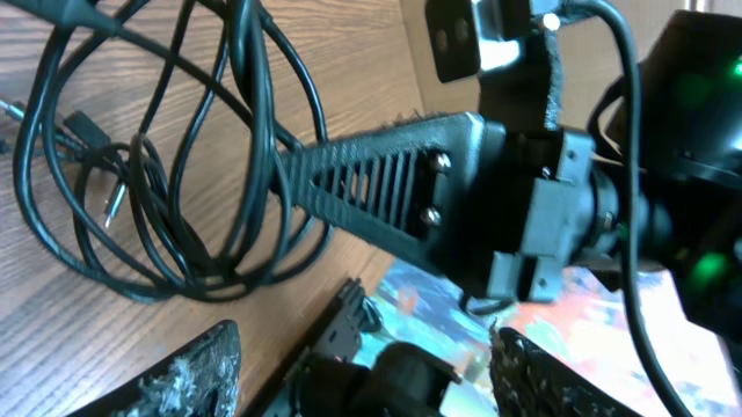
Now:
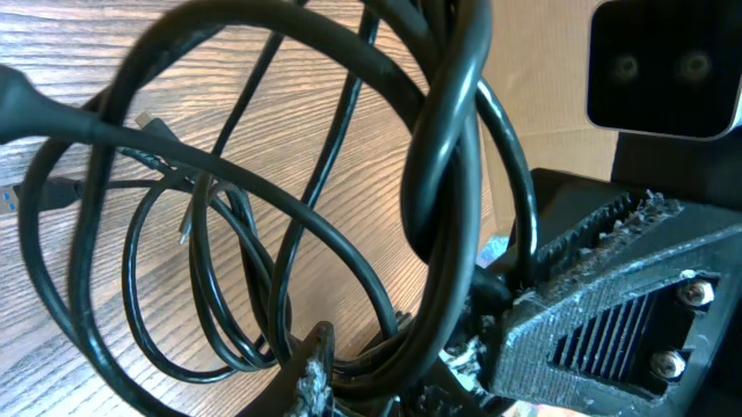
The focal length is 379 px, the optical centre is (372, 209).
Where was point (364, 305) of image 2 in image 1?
[313, 276]
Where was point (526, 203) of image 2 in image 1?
moved
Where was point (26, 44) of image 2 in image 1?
out of view
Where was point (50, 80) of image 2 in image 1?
out of view
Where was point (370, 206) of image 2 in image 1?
hidden
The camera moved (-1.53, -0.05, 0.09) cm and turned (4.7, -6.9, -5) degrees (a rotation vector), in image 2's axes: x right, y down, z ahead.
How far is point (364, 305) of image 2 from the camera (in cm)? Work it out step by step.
In image 1: (313, 276)
Lens distortion: small
Without the rotation = (313, 276) rotated by (-4.7, 6.9, 5) degrees = (351, 304)
Parallax in x = 351 − 364 = -13 px
Pixels from centre = 351 − 372 = -21 px
Depth = (focal length × move right − pixels from centre × move ahead) ÷ parallax = (379 × (-1.53) − (-21) × 0.09) ÷ (-13) = (-579.87 − (-1.89)) ÷ (-13) = -577.98 ÷ (-13) = 44.5 cm
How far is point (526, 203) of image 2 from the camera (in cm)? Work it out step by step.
In image 1: it moved, so can't triangulate
Depth ≈ 8.8 cm
